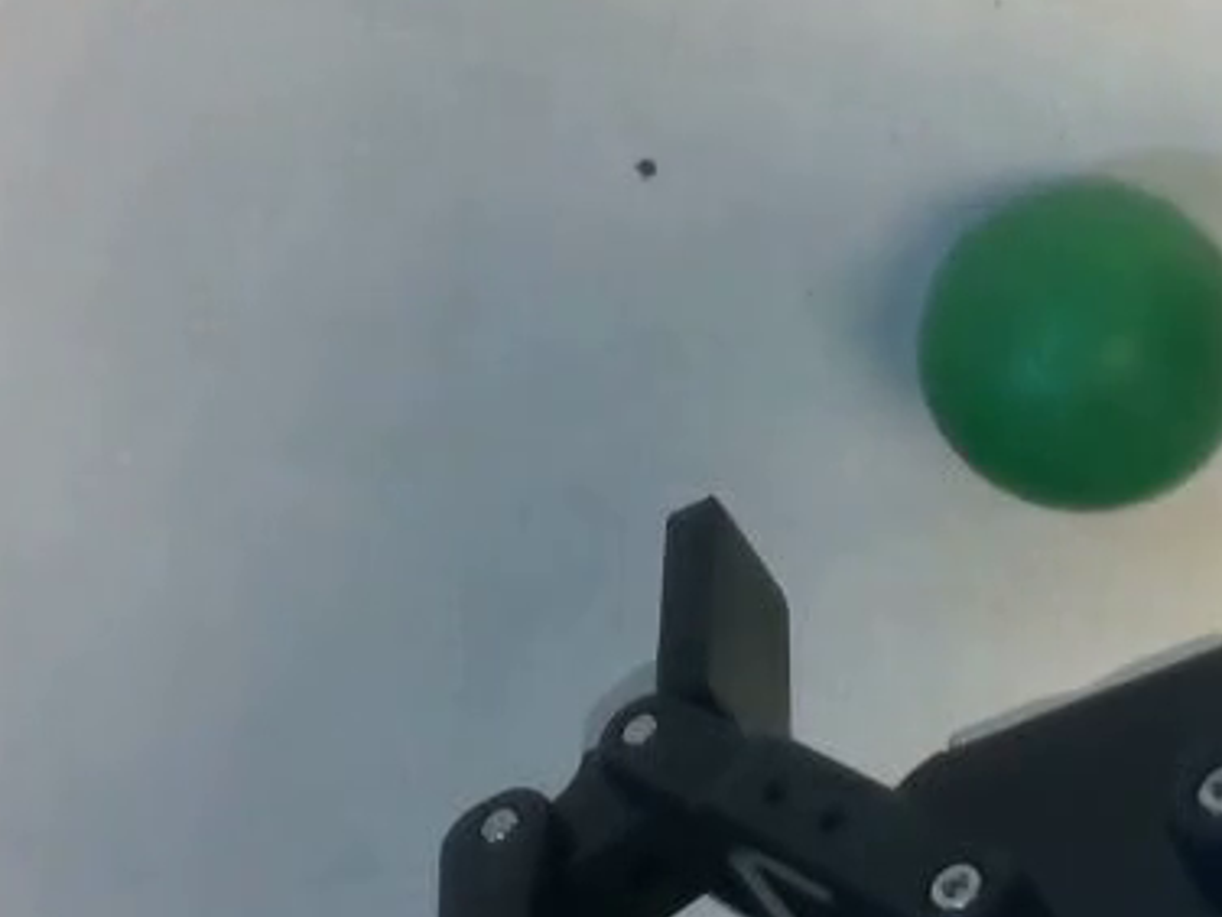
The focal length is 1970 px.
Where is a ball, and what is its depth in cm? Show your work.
Location: (1090, 339)
Endpoints: (1085, 177), (1085, 508)
Span in pixels = 508 - 177 = 331 px
Physical span ≈ 4.3 cm
Depth = focal length · physical span / span in pixels = 1970 · 4.3 / 331 = 25.6 cm
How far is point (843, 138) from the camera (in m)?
0.270
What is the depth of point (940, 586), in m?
0.319
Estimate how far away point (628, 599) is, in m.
0.325
